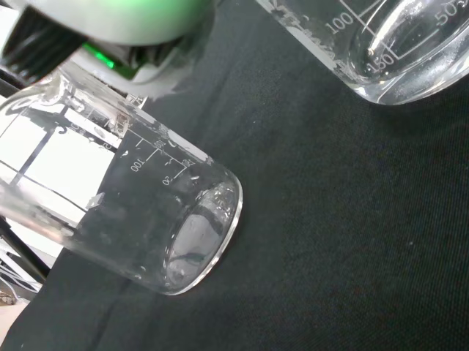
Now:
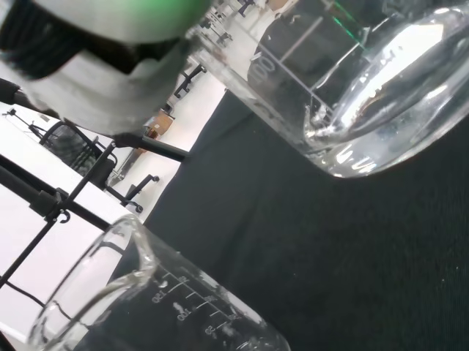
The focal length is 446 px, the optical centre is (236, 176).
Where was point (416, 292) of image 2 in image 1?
[360, 106]
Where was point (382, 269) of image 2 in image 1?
[332, 94]
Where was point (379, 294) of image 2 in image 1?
[326, 117]
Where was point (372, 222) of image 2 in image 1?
hidden
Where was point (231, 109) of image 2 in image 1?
out of view
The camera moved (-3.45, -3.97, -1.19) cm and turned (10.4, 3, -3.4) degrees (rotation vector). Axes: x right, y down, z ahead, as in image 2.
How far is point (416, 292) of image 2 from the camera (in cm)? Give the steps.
Match in image 1: (360, 106)
Lens distortion: small
With the camera's turn undone = (360, 106) rotated by (-10.4, -3, 3.4) degrees = (335, 194)
Shift in y = 194 - 292 = -98 px
Pixels from centre = 194 - 176 = 18 px
Depth = (focal length * move down - pixels from centre * move ahead) / shift = (446 * (-3.97) - 18 * (-1.19)) / (-98) = (-1770.62 - (-21.42)) / (-98) = -1749.2 / (-98) = 17.8 cm
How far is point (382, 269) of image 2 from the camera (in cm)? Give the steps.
Match in image 1: (332, 94)
Lens distortion: small
With the camera's turn undone = (332, 94) rotated by (-10.4, -3, 3.4) degrees = (309, 181)
Shift in y = 181 - 269 = -88 px
Pixels from centre = 181 - 176 = 5 px
Depth = (focal length * move down - pixels from centre * move ahead) / shift = (446 * (-3.97) - 5 * (-1.19)) / (-88) = (-1770.62 - (-5.95)) / (-88) = -1764.67 / (-88) = 20.1 cm
